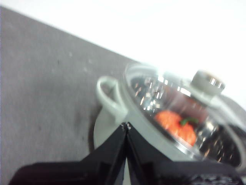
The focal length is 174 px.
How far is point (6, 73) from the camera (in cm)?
35.5
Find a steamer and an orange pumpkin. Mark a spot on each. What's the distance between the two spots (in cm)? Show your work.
Steamer: pixel (127, 112), depth ~ 22.0 cm
Orange pumpkin: pixel (175, 124), depth ~ 30.9 cm
Difference in the image plane ~ 9.1 cm
Depth difference = 30.9 - 22.0 = 8.9 cm
Total distance = sqrt(difference in the image plane**2 + depth difference**2) = sqrt(9.1**2 + 8.9**2) = 12.7 cm
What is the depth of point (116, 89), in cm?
25.4
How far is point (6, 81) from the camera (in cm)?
33.8
